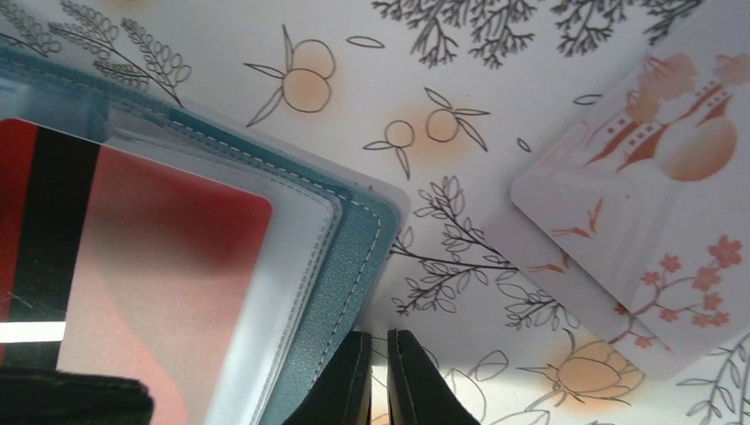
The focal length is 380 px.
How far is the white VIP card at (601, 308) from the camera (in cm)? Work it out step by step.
Actual size ≈ 5.4 cm
Edges: (493, 220), (679, 371)
Apparent size = √((679 − 493)² + (371 − 220)²) = 240 px
Distance = focal length × actual size / apparent size = 380 × 5.4 / 240 = 8.6 cm
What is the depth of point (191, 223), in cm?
8.7
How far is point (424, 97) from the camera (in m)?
0.078
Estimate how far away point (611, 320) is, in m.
0.083
